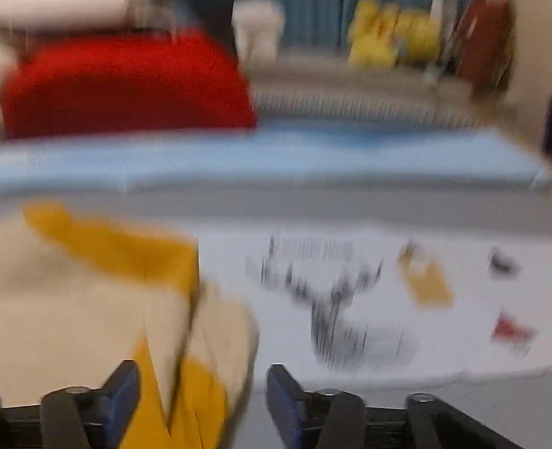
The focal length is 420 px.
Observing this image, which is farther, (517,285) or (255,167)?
(255,167)

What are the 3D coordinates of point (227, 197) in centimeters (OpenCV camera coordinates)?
(-8.5, -4.7, 73.9)

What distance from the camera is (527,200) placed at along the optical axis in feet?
2.907

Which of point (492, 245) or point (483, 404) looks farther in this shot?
point (492, 245)

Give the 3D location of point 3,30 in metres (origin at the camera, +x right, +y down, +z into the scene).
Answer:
(-0.636, -0.506, 0.802)

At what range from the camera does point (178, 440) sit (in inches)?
9.89

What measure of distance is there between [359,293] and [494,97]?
1228 millimetres

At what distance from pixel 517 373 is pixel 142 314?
419 mm

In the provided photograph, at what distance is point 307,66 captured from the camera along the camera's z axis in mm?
1322

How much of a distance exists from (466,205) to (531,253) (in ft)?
0.601

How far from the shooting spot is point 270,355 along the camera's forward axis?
16.41 inches

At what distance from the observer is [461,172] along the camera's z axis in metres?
0.900

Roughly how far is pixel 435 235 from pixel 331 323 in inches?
12.39

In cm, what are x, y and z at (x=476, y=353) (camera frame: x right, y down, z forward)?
(24.1, 14.1, 44.2)

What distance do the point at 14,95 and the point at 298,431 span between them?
37.89 inches

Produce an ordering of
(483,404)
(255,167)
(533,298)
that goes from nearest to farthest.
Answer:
(483,404) < (533,298) < (255,167)

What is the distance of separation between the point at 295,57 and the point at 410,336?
4.126 feet

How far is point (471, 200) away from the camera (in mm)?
840

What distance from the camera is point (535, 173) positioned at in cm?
94.4

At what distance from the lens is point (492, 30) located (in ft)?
4.077

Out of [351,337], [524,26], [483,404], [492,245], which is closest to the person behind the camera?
[483,404]

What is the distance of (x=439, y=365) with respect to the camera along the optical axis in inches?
16.69

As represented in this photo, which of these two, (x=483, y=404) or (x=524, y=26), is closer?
(x=483, y=404)
